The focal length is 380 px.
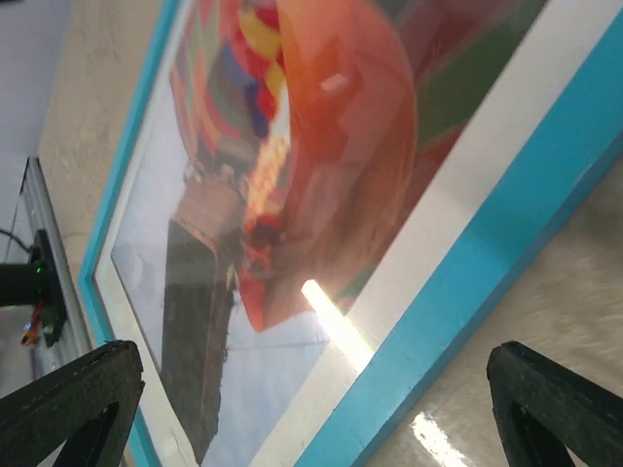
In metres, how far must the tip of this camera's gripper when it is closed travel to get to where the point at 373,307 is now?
0.073

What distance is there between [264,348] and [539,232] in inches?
5.90

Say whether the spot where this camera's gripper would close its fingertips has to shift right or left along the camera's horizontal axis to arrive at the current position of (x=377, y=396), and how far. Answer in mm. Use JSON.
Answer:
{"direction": "right", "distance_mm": 25}

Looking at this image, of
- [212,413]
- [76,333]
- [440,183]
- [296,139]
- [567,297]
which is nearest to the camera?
[567,297]

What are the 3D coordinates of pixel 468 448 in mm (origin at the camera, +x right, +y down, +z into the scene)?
(58, 80, 140)

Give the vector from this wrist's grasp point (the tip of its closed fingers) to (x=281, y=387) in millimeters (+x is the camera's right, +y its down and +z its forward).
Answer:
(-16, 48, 102)

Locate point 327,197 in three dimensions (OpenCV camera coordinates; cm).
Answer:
(0.8, -1.7, 18.8)

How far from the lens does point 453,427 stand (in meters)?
0.145

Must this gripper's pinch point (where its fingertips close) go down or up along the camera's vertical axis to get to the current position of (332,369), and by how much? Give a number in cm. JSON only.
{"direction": "down", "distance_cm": 3.0}

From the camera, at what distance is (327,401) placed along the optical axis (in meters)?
0.176

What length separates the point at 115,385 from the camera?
8.4cm

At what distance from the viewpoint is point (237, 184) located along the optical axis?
24.0cm

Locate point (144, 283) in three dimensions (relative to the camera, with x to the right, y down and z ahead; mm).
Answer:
(-142, 44, 323)

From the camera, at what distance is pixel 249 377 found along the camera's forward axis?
217mm

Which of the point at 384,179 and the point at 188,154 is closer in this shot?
the point at 384,179

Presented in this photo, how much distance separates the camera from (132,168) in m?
0.353

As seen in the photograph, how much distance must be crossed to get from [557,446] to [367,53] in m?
0.162

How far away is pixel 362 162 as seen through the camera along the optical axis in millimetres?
174

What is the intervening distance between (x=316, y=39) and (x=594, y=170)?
0.477 feet

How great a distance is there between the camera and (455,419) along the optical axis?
14.4 cm

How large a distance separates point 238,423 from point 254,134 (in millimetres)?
171

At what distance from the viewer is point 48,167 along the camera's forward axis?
2.040ft

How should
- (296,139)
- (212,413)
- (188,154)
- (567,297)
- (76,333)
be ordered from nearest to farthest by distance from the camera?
(567,297)
(296,139)
(212,413)
(188,154)
(76,333)

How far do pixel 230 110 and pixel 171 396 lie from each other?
20.9 centimetres

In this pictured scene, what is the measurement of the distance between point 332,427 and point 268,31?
0.217m

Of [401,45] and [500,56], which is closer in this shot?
[500,56]
